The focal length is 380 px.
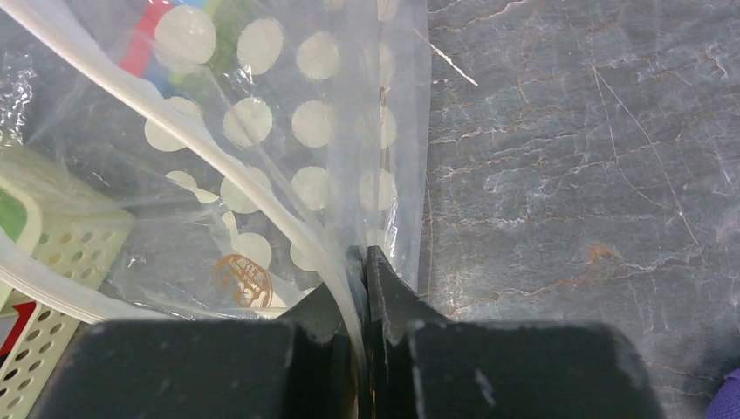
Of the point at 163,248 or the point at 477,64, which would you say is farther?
the point at 163,248

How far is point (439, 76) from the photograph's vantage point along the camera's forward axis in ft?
0.84

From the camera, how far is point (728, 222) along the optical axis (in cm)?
22.8

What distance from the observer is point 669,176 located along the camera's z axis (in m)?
0.23

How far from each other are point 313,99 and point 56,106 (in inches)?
8.17

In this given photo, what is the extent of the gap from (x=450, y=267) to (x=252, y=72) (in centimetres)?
19.5

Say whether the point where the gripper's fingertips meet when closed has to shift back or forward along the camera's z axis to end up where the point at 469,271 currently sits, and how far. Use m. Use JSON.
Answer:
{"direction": "forward", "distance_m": 0.097}

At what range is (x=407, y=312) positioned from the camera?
82mm

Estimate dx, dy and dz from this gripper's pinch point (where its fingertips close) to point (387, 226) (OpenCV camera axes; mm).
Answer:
(14, -6, 100)

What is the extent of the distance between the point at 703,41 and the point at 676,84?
3.1 centimetres

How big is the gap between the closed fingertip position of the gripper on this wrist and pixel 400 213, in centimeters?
10.6

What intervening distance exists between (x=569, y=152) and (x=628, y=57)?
2.83 inches

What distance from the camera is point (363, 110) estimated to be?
0.830ft

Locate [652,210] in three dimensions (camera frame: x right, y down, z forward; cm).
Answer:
(17.8, 0.0, 23.4)

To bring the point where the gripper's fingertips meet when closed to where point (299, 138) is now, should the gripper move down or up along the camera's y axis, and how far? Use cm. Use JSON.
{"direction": "up", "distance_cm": 6.6}

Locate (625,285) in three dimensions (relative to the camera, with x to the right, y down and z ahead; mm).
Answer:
(161, 46, 233)

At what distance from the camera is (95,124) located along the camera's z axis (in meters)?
0.29

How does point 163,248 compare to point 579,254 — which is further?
point 163,248

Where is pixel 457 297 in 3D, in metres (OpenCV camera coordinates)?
(0.059, 0.057, 0.247)

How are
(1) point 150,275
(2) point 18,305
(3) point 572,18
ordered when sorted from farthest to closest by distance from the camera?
1. (1) point 150,275
2. (3) point 572,18
3. (2) point 18,305

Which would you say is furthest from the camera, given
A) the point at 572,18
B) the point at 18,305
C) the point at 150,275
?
the point at 150,275

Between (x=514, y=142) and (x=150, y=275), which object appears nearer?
(x=514, y=142)

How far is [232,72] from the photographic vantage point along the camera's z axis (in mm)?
272

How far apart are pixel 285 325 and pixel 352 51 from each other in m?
0.26

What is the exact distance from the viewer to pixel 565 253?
0.24 meters

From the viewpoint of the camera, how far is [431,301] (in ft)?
0.82
